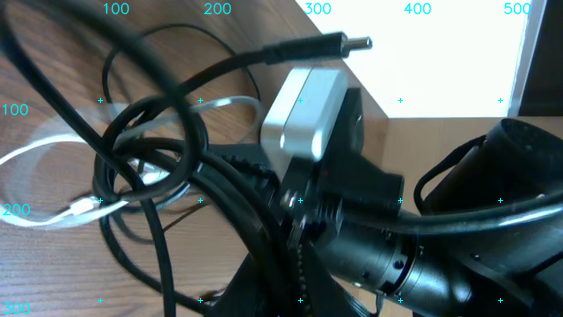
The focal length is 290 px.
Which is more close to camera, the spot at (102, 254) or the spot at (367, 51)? the spot at (102, 254)
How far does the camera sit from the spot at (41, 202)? 26.1 centimetres
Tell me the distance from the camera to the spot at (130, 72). 31.4 centimetres
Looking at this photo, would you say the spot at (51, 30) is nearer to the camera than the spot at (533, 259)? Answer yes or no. no
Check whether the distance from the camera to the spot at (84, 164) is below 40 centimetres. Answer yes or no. yes
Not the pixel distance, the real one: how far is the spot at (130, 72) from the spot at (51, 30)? 7.4 centimetres
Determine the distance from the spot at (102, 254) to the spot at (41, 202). 8.3 centimetres
